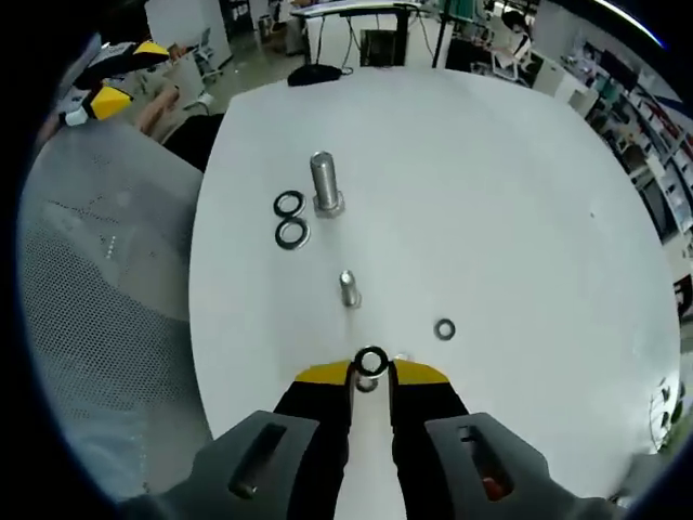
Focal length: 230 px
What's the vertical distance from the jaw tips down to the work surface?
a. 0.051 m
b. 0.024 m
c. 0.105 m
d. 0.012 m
a
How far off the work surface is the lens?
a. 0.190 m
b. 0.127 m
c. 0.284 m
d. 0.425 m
a
